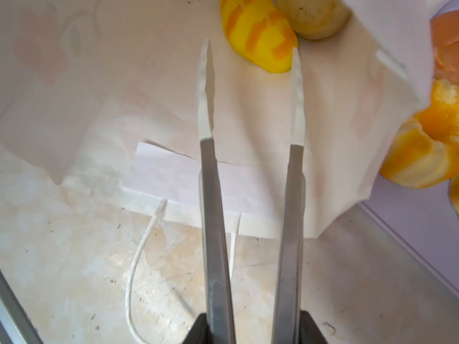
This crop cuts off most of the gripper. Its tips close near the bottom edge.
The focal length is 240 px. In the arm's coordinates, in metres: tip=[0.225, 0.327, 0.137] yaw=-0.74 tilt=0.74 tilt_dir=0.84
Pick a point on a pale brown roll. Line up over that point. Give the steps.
Pale brown roll: pixel (313, 12)
Spot straight below the gripper: (248, 292)
Gap right in the picture: about 0.065 m
Gap up in the picture: about 0.253 m
Picture right, in the arm's axes = (cos(yaw), sin(yaw)) = (cos(-0.74), sin(-0.74)) = (0.738, -0.674)
Picture up, in the arm's axes = (-sin(yaw), cos(yaw)) = (0.674, 0.738)
Move = gap right * picture right + gap up * picture up = 0.065 * (0.738, -0.674) + 0.253 * (0.674, 0.738) = (0.218, 0.143) m
Goal = tip + move = (0.225, 0.327) + (0.218, 0.143) = (0.443, 0.470) m
Distance to move = sqrt(0.218^2 + 0.143^2) = 0.261 m
Lined up to begin with (within 0.02 m)? 0.261 >= 0.02, so no
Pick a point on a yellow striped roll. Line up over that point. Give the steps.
Yellow striped roll: pixel (258, 37)
Spot straight below the gripper: (248, 292)
Gap right in the picture: about 0.010 m
Gap up in the picture: about 0.232 m
Picture right, in the arm's axes = (cos(yaw), sin(yaw)) = (cos(-0.74), sin(-0.74)) = (0.738, -0.674)
Picture up, in the arm's axes = (-sin(yaw), cos(yaw)) = (0.674, 0.738)
Move = gap right * picture right + gap up * picture up = 0.010 * (0.738, -0.674) + 0.232 * (0.674, 0.738) = (0.164, 0.164) m
Goal = tip + move = (0.225, 0.327) + (0.164, 0.164) = (0.389, 0.491) m
Distance to move = sqrt(0.164^2 + 0.164^2) = 0.232 m
Lined up to begin with (within 0.02 m)? 0.232 >= 0.02, so no
